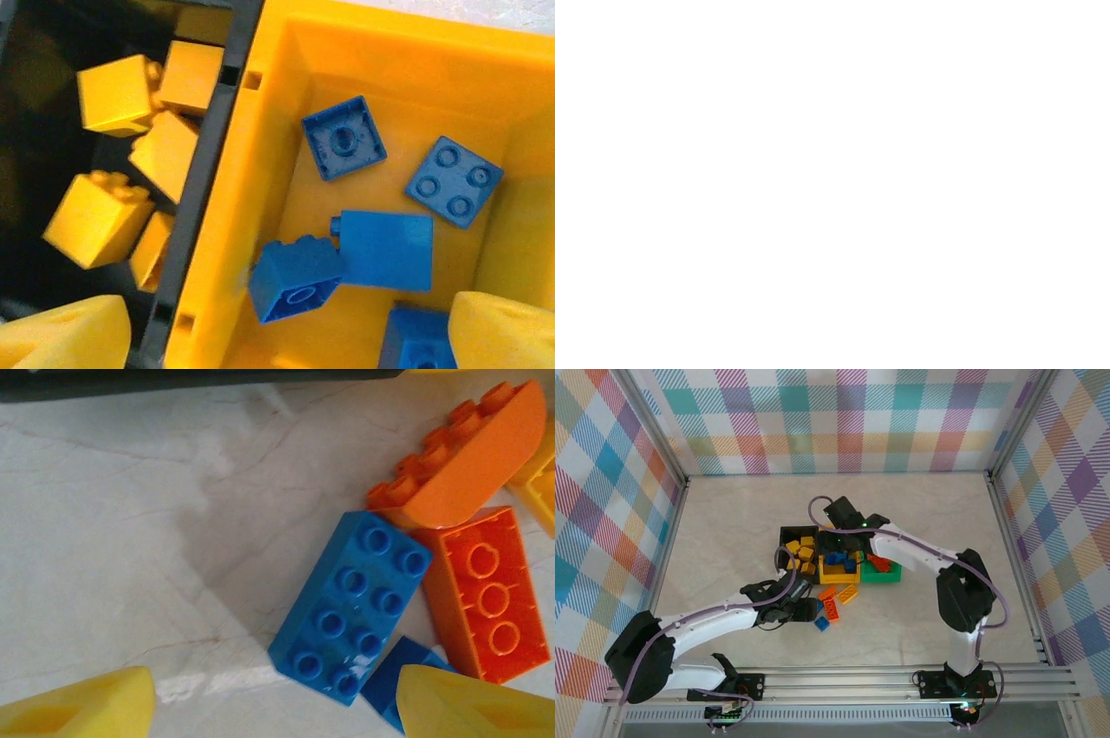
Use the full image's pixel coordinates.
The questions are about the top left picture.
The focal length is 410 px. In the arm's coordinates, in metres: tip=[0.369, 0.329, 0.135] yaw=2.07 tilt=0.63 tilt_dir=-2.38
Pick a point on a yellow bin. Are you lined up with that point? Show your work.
Yellow bin: pixel (420, 27)
Spot straight below the gripper: (319, 279)
Error right in the picture ≈ 0.040 m
Error up in the picture ≈ 0.085 m
Picture right, in the arm's axes = (cos(yaw), sin(yaw)) = (cos(2.07), sin(2.07)) = (-0.479, 0.878)
Picture up, in the arm's axes = (-sin(yaw), cos(yaw)) = (-0.878, -0.479)
Move = error right × picture right + error up × picture up = 0.040 × (-0.479, 0.878) + 0.085 × (-0.878, -0.479) = (-0.094, -0.006) m
Goal = tip + move = (0.369, 0.329) + (-0.094, -0.006) = (0.275, 0.323) m
Distance to move = √((-0.094)² + (-0.006)²) = 0.094 m
Lined up (within 0.02 m)? 0.094 ≥ 0.02, so no
